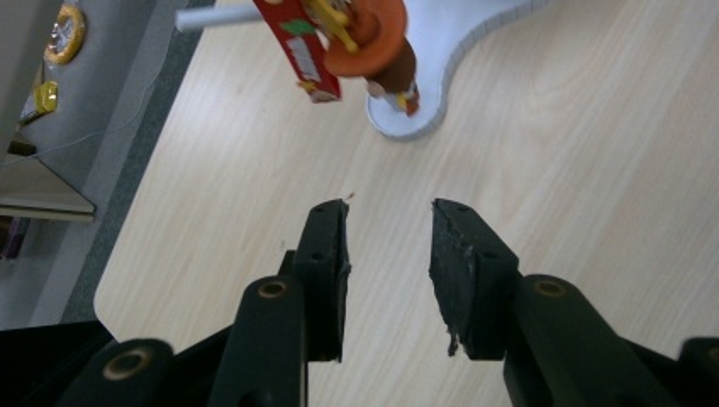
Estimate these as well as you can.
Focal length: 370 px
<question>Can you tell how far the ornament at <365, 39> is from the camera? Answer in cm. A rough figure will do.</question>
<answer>16</answer>
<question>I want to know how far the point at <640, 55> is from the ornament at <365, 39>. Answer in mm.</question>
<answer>176</answer>
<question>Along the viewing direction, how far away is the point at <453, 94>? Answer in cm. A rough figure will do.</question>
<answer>26</answer>
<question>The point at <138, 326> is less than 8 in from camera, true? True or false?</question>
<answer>false</answer>
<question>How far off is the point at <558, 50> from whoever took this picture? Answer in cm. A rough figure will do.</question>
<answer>24</answer>
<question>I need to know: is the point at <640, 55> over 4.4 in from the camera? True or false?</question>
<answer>true</answer>
